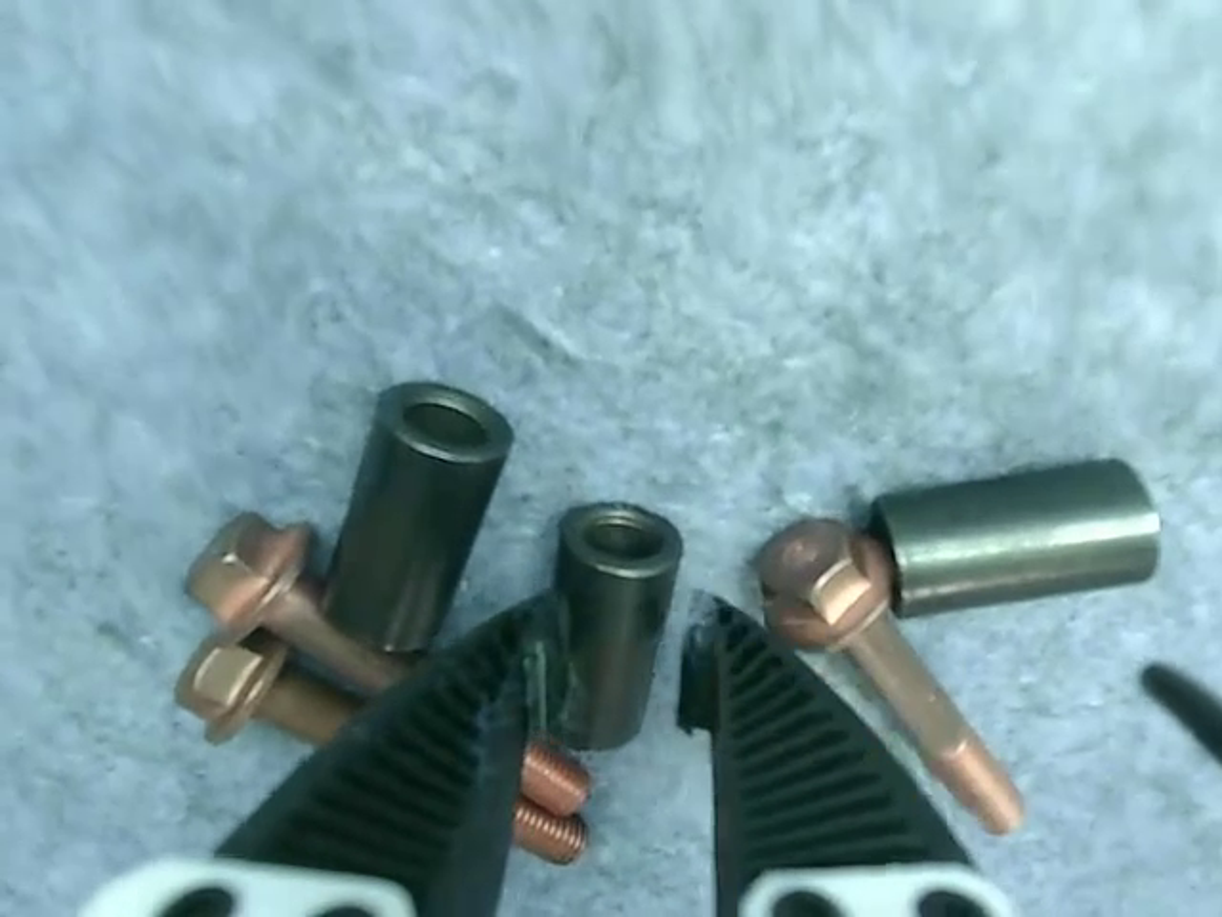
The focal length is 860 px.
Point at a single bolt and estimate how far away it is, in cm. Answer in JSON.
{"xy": [898, 677], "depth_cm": 13.2}
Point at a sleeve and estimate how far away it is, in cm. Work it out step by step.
Pixel: (621, 562)
Edges: (600, 749), (624, 502)
Size in pixels = √((624 − 600)² + (749 − 502)²) = 248 px
Physical size ≈ 3.5 cm
Distance = focal length × physical size / size in pixels = 860 × 3.5 / 248 = 12.1 cm
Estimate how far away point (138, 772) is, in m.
0.16
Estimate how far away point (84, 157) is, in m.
0.10
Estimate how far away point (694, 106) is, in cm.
10.0
